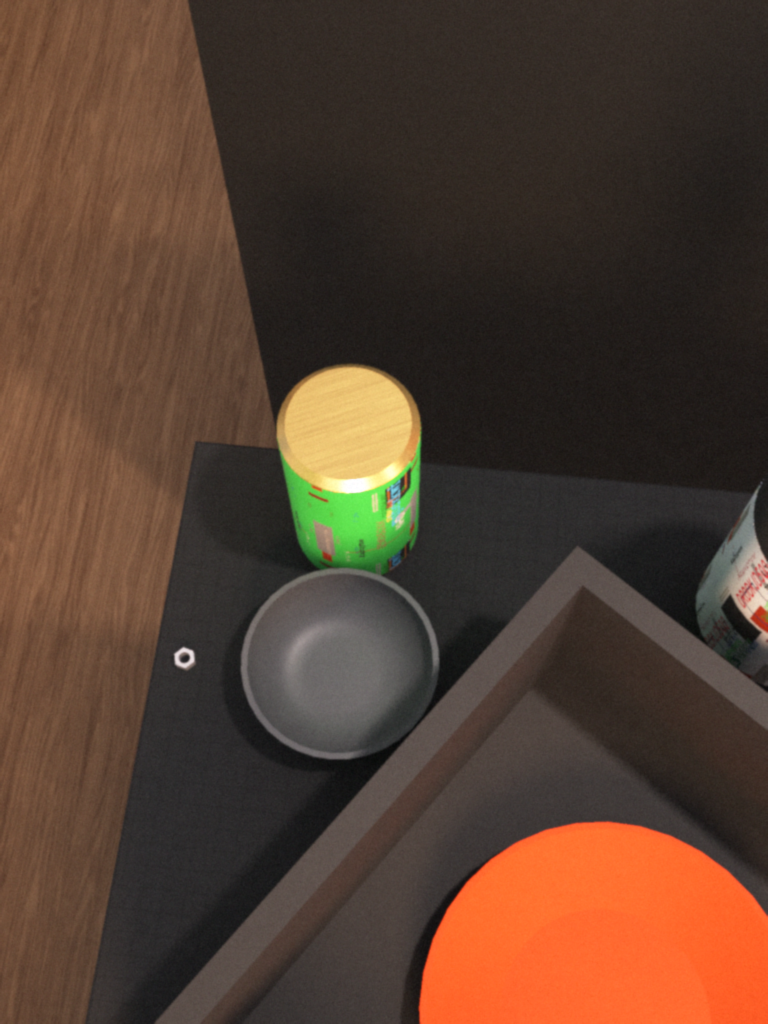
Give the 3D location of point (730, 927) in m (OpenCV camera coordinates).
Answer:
(0.160, 0.192, 0.577)

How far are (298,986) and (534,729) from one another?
0.168m

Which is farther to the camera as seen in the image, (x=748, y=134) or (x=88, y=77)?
(x=88, y=77)

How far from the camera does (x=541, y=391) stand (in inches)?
37.84

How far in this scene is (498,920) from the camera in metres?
0.583

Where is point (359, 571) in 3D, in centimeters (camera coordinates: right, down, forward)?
(-1.3, 3.0, 64.0)

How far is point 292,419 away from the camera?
571mm

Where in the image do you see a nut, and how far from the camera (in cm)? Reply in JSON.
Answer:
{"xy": [183, 653], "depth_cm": 65.1}

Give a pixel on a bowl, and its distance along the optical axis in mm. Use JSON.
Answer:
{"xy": [340, 663], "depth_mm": 647}

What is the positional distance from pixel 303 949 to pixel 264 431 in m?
1.084

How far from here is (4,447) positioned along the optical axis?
63.45 inches

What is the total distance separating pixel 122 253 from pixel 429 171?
1.076 m

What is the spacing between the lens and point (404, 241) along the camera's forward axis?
2.634ft

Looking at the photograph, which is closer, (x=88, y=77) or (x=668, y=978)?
(x=668, y=978)

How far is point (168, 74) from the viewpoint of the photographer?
185.3cm

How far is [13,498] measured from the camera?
62.31 inches

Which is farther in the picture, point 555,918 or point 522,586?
point 522,586

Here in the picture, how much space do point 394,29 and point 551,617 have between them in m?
0.316

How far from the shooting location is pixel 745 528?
53.0 centimetres
